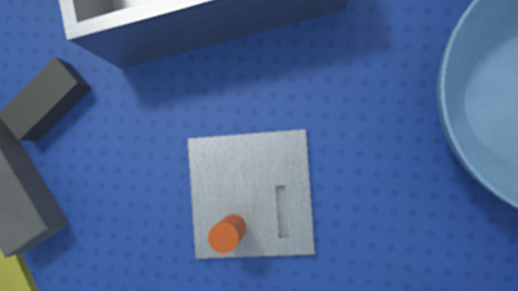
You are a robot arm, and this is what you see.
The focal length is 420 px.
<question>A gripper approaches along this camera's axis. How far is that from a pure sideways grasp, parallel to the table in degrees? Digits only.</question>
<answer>84</answer>
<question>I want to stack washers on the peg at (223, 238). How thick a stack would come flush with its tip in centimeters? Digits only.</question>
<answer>5.0</answer>
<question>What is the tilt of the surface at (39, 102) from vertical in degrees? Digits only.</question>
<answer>90</answer>
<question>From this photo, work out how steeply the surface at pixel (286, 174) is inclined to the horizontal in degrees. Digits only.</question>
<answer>0</answer>
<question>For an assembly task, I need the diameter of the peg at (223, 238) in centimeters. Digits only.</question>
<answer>2.2</answer>
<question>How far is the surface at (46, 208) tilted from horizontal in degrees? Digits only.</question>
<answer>90</answer>
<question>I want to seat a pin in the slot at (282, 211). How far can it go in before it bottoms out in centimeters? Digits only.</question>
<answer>0.7</answer>
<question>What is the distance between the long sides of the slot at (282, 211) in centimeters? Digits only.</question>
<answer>0.8</answer>
